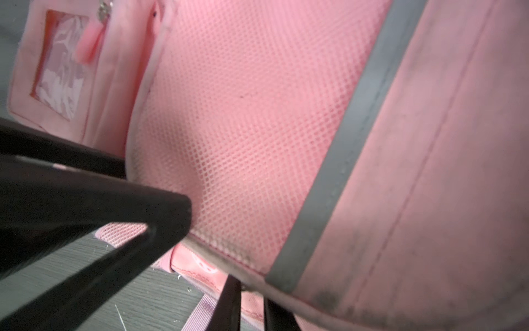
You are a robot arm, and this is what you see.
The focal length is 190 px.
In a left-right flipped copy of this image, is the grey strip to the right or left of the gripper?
Left
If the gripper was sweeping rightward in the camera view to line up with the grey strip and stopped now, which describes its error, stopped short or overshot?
Stopped short
